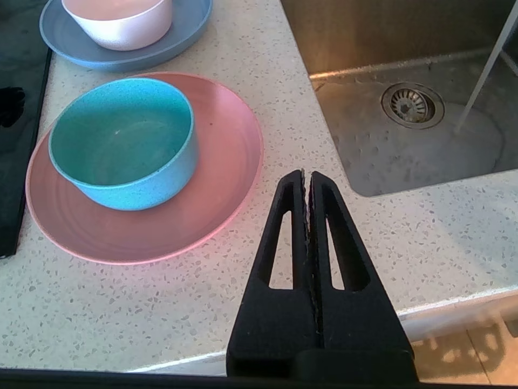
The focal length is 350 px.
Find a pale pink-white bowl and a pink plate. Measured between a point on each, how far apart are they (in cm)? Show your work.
Pale pink-white bowl: pixel (124, 25), depth ≈ 36.9 cm
Pink plate: pixel (110, 236), depth ≈ 29.3 cm
Difference in the image plane ≈ 21.6 cm
Depth difference = 36.9 - 29.3 = 7.6 cm
Distance = √(difference in the image plane² + depth difference²) = √(21.6² + 7.6²) = 22.9 cm
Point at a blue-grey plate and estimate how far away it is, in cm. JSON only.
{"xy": [65, 37], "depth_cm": 39.9}
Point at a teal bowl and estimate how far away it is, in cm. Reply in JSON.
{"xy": [122, 136], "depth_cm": 33.2}
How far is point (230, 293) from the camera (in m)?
0.27
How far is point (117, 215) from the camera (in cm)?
30.5
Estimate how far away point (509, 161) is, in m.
0.61
